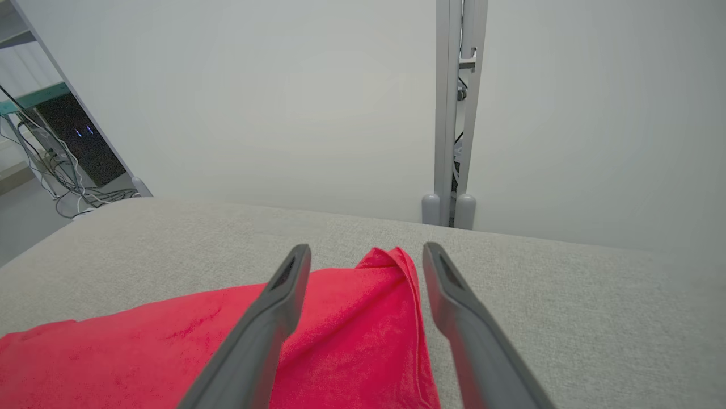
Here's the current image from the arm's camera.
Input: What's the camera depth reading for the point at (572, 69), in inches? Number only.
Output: 15.3
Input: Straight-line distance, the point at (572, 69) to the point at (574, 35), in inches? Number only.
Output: 1.7
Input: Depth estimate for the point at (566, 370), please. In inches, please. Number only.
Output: 7.1
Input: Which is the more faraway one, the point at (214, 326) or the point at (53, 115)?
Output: point at (53, 115)
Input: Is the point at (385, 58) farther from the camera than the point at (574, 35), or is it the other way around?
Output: point at (385, 58)
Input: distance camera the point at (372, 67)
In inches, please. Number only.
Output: 18.7
